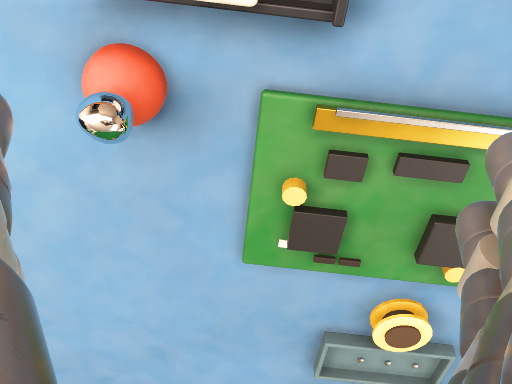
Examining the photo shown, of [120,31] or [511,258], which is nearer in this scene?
[511,258]

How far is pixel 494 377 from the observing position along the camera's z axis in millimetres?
82

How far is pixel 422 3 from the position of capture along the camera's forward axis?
33.4 centimetres

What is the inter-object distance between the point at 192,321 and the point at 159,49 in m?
0.344

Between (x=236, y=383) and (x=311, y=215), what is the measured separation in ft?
1.132

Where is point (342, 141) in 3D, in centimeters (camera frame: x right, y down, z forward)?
(7.3, -4.3, 39.6)

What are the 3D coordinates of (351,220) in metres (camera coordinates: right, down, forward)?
(0.092, 0.027, 0.449)

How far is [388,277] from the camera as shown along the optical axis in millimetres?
495

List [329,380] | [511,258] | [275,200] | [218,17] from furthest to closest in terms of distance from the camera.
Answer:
[329,380]
[275,200]
[218,17]
[511,258]

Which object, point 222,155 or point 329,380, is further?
point 329,380

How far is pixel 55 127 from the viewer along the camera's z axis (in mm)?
415

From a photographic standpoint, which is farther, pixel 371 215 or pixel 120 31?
pixel 371 215

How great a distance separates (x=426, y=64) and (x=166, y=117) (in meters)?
0.215

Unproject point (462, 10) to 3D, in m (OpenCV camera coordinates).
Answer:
(0.148, -0.130, 0.335)

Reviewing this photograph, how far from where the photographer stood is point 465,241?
0.550 ft

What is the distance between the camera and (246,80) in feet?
1.238

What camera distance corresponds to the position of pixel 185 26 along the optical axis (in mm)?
353

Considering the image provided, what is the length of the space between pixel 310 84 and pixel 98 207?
0.804ft

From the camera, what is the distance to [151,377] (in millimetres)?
663

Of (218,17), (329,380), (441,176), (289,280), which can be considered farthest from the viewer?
(329,380)

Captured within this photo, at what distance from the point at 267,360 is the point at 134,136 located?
1.189 feet

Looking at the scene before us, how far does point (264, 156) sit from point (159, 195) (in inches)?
4.60

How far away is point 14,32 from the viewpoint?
0.363m
